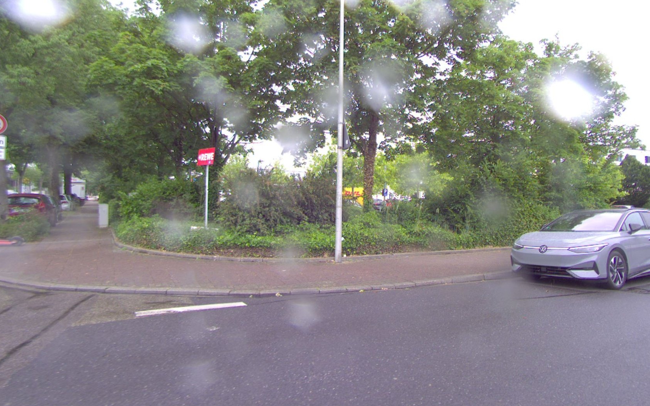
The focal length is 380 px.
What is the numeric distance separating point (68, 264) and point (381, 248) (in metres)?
7.04

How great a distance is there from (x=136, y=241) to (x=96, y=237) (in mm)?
2068

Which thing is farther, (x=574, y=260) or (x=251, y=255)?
(x=251, y=255)

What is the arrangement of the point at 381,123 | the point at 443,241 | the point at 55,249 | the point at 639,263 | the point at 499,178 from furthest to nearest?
1. the point at 381,123
2. the point at 499,178
3. the point at 443,241
4. the point at 55,249
5. the point at 639,263

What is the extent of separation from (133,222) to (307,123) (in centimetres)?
776

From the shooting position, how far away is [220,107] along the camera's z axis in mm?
12703

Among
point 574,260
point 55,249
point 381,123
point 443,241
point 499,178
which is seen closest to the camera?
point 574,260

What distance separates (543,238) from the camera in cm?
764

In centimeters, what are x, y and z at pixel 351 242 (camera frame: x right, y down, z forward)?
(65, 95, 955)

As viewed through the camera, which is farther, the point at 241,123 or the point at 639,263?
the point at 241,123

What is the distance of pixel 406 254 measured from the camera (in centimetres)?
991

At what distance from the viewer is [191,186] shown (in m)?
14.4

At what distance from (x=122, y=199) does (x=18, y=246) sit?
4.52 m

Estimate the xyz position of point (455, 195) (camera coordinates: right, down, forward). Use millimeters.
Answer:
(4319, -233, 12668)

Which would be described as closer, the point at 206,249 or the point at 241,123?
the point at 206,249

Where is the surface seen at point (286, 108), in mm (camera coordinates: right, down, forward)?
(-1572, -3677, 15337)

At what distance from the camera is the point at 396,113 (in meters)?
15.9

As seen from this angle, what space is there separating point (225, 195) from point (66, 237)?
4.93 meters

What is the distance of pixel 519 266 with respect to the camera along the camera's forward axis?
26.4ft

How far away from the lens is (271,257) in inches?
347

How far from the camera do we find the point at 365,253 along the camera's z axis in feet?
31.6

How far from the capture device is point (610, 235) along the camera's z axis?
7.39 meters

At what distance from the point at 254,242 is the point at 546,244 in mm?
6164
